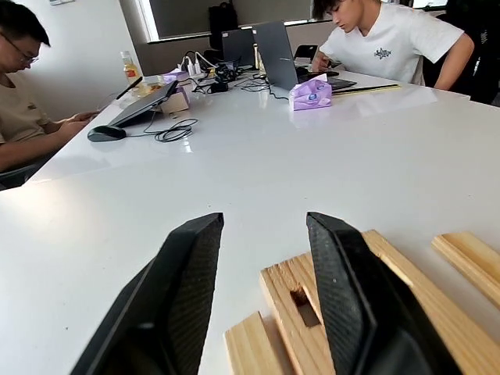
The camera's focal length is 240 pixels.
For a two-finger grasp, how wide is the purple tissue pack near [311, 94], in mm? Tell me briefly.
The estimated width of the purple tissue pack near [311, 94] is 81 millimeters.
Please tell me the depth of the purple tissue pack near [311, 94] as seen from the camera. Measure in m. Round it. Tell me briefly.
From the lens, the purple tissue pack near [311, 94] is about 0.70 meters away.
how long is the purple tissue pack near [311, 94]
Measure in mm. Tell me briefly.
A ruler laid along the purple tissue pack near [311, 94] would read about 125 millimeters.
